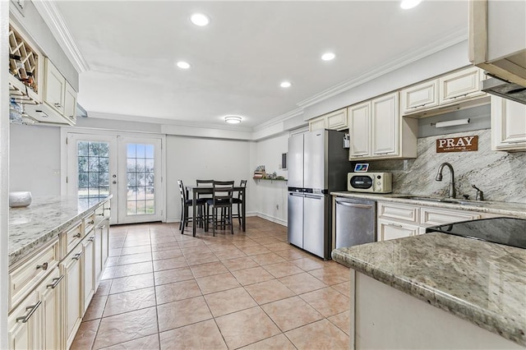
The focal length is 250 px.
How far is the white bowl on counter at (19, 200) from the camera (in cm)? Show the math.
Opposite edges: (9, 199), (31, 199)
True span ≈ 18.0 cm
Span in pixels = 31 − 9 = 22 px
Distance = focal length × true span ÷ span in pixels = 250 × 18.0 ÷ 22 = 204.5 cm
